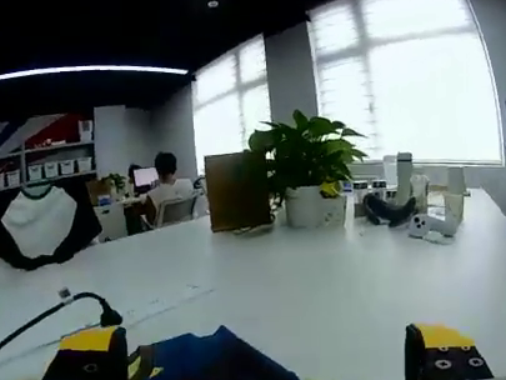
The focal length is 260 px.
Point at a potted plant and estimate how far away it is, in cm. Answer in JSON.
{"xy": [314, 153], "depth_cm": 77.2}
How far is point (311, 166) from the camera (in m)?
0.791
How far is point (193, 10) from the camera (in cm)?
218.8
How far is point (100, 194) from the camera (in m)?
2.445
